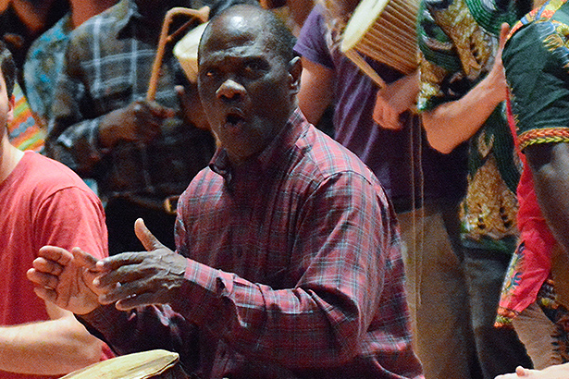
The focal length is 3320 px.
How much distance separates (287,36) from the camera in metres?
5.93

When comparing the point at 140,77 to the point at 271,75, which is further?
the point at 140,77

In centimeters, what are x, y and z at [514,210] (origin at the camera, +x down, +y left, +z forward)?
(5, -52, 753)

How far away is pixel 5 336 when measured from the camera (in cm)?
674

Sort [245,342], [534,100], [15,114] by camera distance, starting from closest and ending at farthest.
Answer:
[245,342], [534,100], [15,114]

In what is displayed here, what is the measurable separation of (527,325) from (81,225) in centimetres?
98

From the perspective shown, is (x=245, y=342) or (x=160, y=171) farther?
(x=160, y=171)

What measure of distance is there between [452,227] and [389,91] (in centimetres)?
46

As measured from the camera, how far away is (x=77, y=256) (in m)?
5.38

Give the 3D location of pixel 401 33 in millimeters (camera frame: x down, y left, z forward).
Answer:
(-362, -270, 7744)

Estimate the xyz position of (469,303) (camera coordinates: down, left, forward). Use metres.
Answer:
(0.28, -0.45, 8.13)

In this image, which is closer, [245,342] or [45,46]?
[245,342]

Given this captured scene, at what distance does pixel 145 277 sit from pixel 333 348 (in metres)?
0.37

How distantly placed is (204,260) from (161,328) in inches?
5.9

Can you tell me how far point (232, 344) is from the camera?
5503 mm

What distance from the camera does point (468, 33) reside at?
754cm

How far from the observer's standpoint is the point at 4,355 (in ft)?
22.1

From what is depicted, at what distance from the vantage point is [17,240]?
7.05 m

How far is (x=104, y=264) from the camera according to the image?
5.30 m

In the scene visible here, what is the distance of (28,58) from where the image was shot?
32.3 ft

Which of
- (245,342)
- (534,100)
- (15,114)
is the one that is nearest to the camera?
(245,342)

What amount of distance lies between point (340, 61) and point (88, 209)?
1.54 meters

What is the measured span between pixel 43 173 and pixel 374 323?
4.56ft
